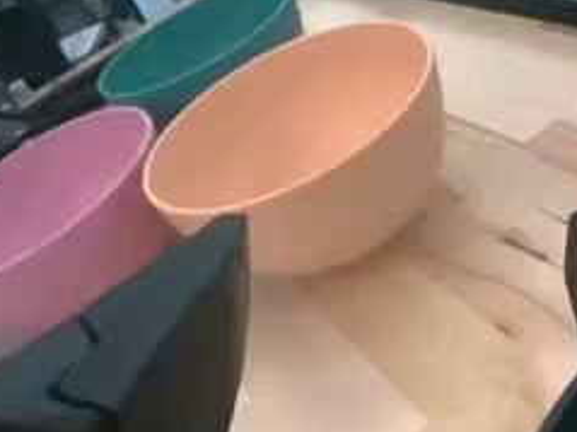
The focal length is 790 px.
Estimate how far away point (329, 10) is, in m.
0.664
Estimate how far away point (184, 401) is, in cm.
7.6
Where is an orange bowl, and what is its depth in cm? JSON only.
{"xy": [300, 148], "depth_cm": 43.9}
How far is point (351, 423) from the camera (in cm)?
29.5
